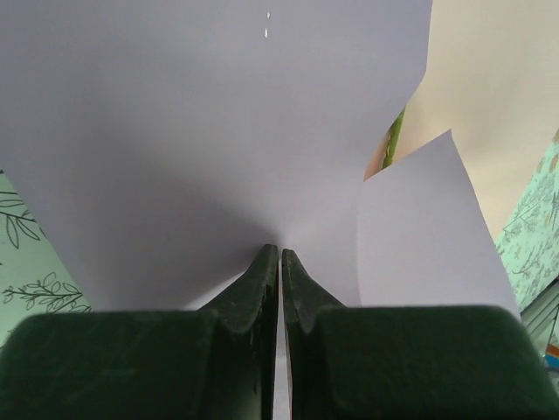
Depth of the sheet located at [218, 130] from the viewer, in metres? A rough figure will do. Looks like 0.13 metres.
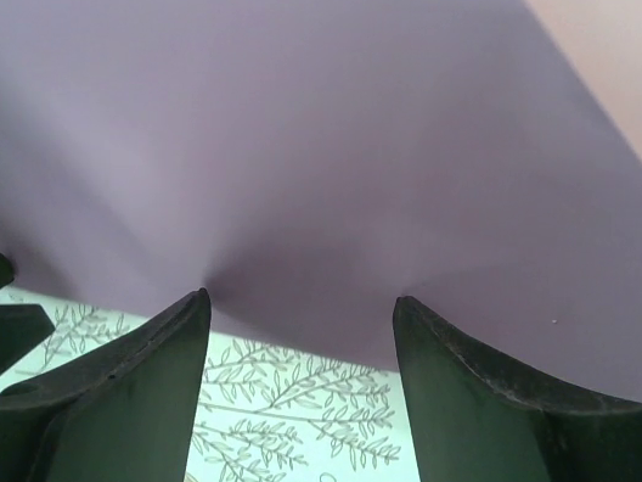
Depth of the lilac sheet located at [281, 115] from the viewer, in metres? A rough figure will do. Looks like 0.17 metres.
